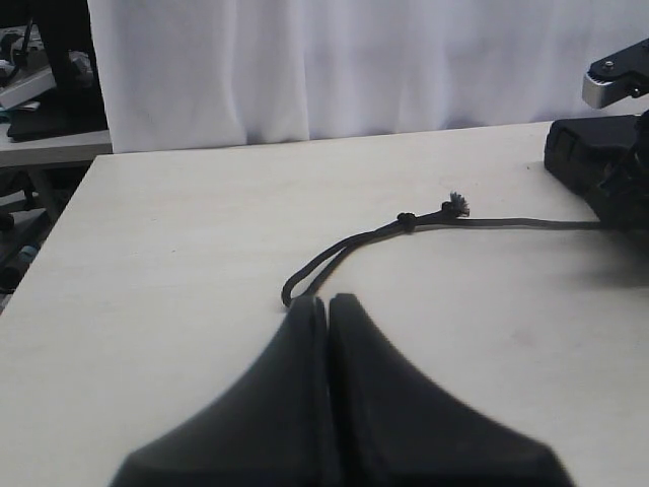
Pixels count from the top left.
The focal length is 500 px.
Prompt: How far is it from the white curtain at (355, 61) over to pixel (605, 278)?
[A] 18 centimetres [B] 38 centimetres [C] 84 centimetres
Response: [B] 38 centimetres

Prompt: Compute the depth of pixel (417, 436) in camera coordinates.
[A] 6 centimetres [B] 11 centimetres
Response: [A] 6 centimetres

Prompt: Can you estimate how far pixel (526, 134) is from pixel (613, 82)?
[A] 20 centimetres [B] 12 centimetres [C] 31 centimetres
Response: [C] 31 centimetres

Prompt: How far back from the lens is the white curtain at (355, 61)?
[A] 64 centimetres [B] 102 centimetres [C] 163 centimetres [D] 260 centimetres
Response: [A] 64 centimetres

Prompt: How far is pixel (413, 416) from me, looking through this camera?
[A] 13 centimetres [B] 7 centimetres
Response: [B] 7 centimetres

